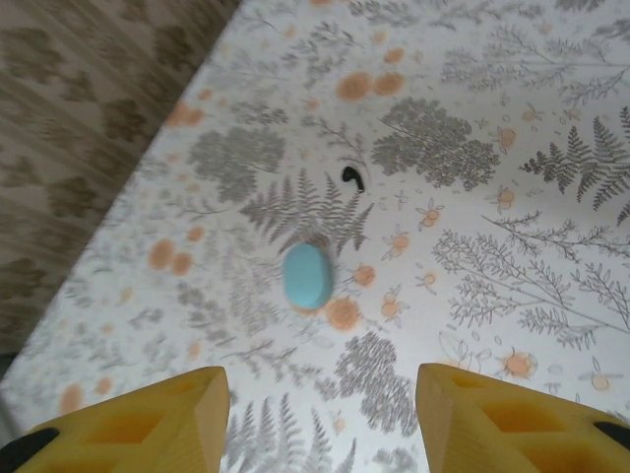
Distance of the spot at (x=220, y=336) from the lens in cm?
39.5

Distance of the closed turquoise oval pebble located at (x=307, y=277) from camera < 15cm? Return a boolean.
false

The spot at (x=249, y=238) — depth in cm?
42.3

In terms of distance to the camera, which is greater: the spot at (x=44, y=150) or the spot at (x=324, y=151)?
spot at (x=44, y=150)

Depth ordering question: the spot at (x=298, y=411) in front of the spot at (x=112, y=109) relative to the camera? Return a boolean.
true

Depth to the spot at (x=410, y=134), please. I need it in cm.
38.2

